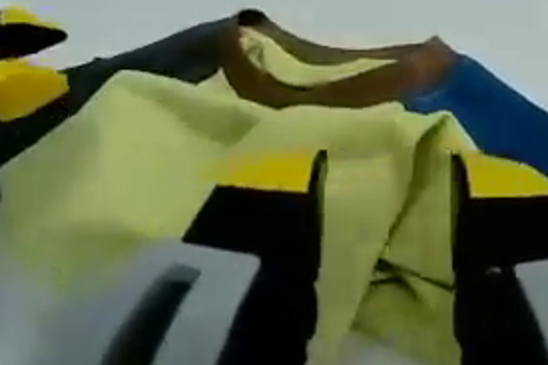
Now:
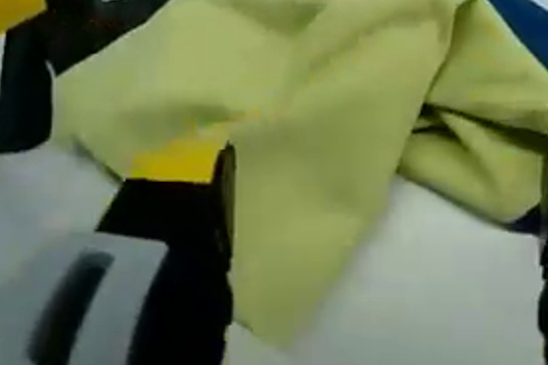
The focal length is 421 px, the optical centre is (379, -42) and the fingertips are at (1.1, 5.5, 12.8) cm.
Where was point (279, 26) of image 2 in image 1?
[211, 131]
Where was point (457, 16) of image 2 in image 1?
[419, 149]
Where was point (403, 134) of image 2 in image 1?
[358, 292]
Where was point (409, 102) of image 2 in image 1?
[363, 256]
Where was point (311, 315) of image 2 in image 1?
out of view
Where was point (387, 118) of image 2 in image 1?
[338, 273]
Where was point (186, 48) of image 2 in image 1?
[114, 153]
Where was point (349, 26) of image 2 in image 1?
[290, 149]
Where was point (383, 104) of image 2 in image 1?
[333, 255]
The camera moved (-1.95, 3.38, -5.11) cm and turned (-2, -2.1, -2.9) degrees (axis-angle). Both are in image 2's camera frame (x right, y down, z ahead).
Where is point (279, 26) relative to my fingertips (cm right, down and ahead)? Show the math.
In image 1: (211, 131)
Lens distortion: too large to triangulate
Estimated depth ≈ 23.3 cm
Right of the camera ≈ -5.7 cm
Down from the camera ≈ 3.9 cm
From the fingertips = (right, down, depth) - fingertips = (-5.7, 3.9, 23.3) - (1.1, 5.5, 12.8) = (-6.8, -1.6, 10.5) cm
Between the fingers? no
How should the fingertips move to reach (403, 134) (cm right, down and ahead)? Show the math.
In image 1: (358, 292)
Lens distortion: too large to triangulate
Estimated depth ≈ 16.4 cm
Right of the camera ≈ 1.0 cm
Down from the camera ≈ 7.3 cm
From the fingertips = (right, down, depth) - fingertips = (1.0, 7.3, 16.4) - (1.1, 5.5, 12.8) = (-0.1, 1.8, 3.6) cm
Between the fingers? no
